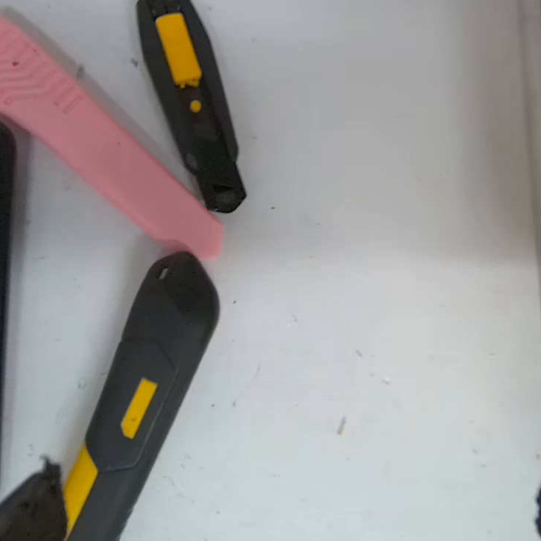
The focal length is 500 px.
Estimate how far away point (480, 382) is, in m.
0.253
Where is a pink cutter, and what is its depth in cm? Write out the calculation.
Location: (0, 66)
Edges: (68, 165), (111, 117)
Size in pixels = √((111 - 68)² + (165 - 117)²) = 64 px
Real size ≈ 2.7 cm
Depth = focal length · real size / size in pixels = 500 · 2.7 / 64 = 21.1 cm
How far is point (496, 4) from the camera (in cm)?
30.7
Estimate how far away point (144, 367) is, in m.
0.197
